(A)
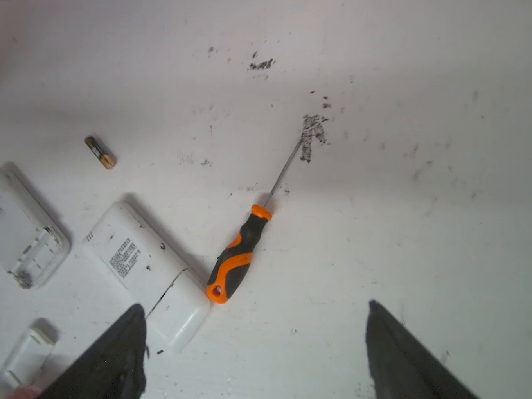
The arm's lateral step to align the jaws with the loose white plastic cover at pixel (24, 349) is 21cm to the left.
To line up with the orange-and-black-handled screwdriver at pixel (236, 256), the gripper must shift left.
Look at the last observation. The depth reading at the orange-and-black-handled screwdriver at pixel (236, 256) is 21cm.
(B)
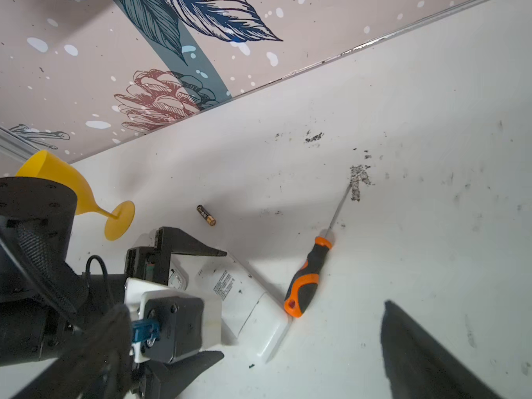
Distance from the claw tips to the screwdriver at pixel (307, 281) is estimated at 19cm.
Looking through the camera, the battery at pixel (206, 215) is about 39cm away.
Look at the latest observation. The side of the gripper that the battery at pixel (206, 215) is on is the left.
